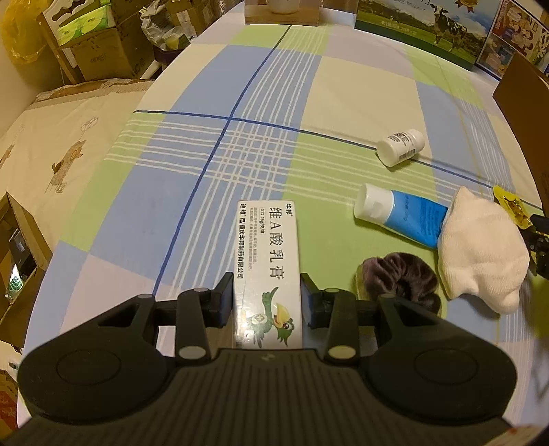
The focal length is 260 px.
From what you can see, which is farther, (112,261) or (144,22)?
(144,22)

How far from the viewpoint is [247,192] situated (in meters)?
0.208

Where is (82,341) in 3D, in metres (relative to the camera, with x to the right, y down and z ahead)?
(-0.054, 0.036, 0.054)

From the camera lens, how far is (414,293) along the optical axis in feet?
0.431

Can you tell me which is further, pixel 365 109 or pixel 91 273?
pixel 365 109

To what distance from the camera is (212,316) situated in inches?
3.93

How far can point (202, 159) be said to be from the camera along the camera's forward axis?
224 millimetres

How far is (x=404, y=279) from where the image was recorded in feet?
0.453

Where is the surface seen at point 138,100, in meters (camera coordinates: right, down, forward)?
(-0.424, -0.384, 0.695)

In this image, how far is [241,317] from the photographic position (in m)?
0.129

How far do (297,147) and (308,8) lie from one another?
0.325m

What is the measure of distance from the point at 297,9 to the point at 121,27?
713 millimetres

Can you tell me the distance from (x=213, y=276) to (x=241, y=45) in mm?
343

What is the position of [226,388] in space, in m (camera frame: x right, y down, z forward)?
(-0.010, 0.039, 0.048)

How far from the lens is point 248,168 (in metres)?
0.219

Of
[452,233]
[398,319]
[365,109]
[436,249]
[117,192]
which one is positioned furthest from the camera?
[365,109]

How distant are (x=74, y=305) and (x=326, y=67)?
391 mm

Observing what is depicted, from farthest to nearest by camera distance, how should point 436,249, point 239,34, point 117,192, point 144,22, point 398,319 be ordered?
point 144,22, point 239,34, point 117,192, point 436,249, point 398,319

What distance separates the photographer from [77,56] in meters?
0.663

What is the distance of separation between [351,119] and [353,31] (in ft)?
0.921

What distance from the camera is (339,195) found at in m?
0.206

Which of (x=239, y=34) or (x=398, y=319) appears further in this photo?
(x=239, y=34)

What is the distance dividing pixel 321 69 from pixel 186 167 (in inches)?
8.80
